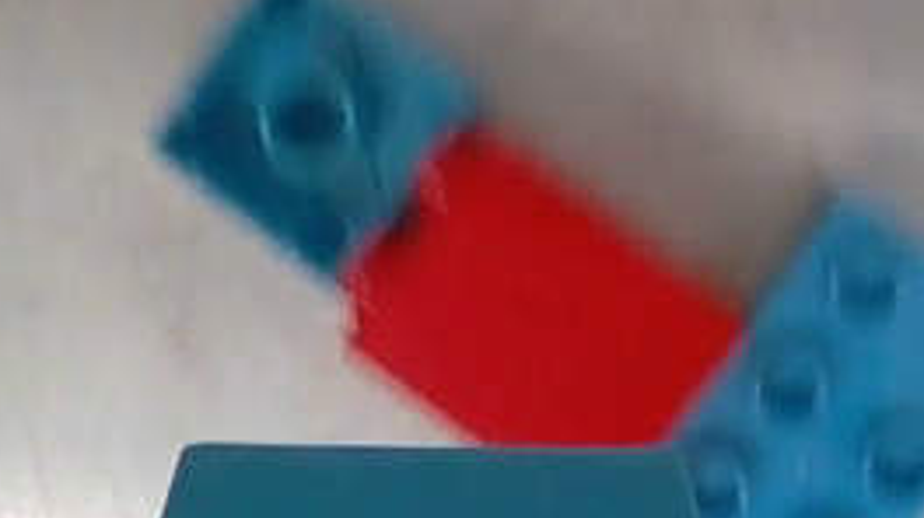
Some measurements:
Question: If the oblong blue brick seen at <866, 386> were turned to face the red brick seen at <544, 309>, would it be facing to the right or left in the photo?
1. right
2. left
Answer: 2

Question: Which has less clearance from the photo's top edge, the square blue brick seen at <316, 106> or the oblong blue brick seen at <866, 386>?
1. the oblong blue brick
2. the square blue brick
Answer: 2

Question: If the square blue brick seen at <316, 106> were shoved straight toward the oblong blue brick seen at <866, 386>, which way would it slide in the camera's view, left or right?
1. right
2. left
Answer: 1

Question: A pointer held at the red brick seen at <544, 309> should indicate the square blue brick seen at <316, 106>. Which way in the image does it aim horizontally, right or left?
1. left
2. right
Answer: 1

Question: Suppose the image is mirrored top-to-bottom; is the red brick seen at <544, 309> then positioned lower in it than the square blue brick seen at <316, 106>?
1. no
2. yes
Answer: 1

